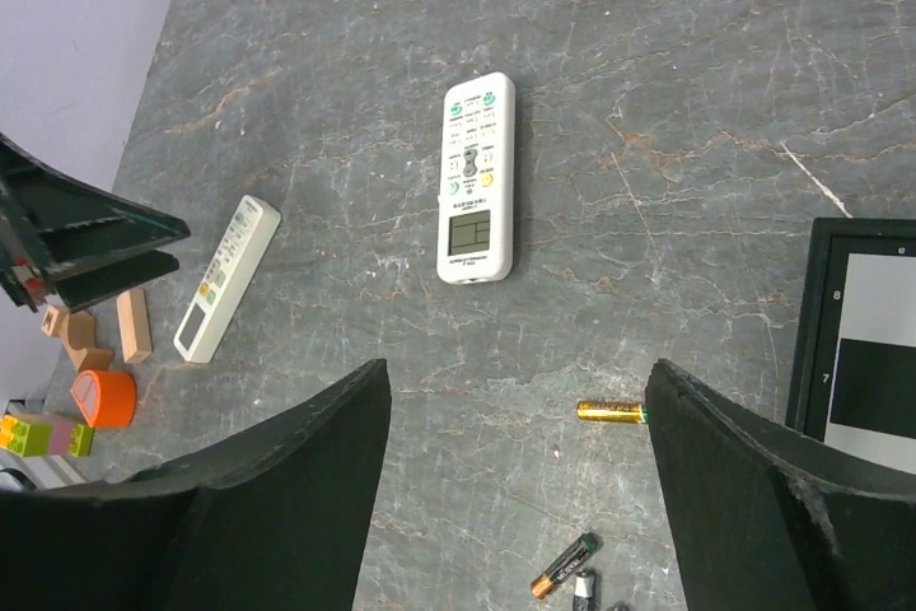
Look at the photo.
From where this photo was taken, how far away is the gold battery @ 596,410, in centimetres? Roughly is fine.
29 centimetres from the camera.
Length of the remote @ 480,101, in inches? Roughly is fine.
I'd guess 5 inches.
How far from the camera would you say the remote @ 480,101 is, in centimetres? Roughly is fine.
Approximately 34 centimetres.
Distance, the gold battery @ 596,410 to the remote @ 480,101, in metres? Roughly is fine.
Straight line: 0.20 metres.
